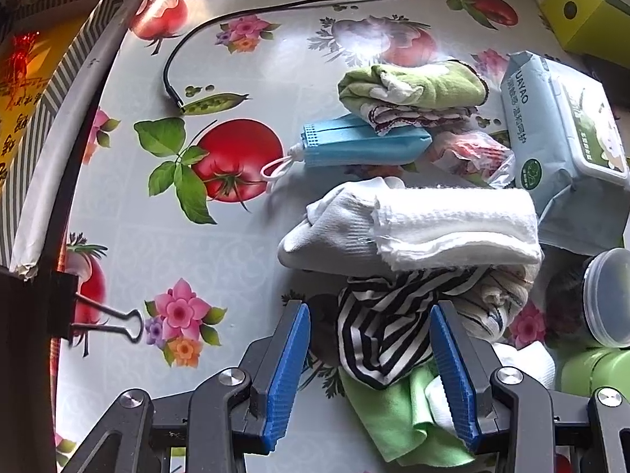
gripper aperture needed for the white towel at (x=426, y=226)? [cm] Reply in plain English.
The width of the white towel at (x=426, y=226) is 4.3 cm.
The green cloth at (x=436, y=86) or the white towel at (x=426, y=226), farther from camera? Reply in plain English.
Of the green cloth at (x=436, y=86) and the white towel at (x=426, y=226), the camera is farther from the green cloth.
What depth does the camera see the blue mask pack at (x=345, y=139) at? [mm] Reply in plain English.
The blue mask pack at (x=345, y=139) appears at a camera distance of 218 mm.
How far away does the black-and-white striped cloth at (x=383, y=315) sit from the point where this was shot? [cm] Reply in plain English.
From the lens, the black-and-white striped cloth at (x=383, y=315) is about 19.1 cm away.
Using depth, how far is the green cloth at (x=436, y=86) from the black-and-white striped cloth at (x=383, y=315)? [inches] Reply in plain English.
A straight line from the green cloth at (x=436, y=86) to the black-and-white striped cloth at (x=383, y=315) would be 5.9 in long.
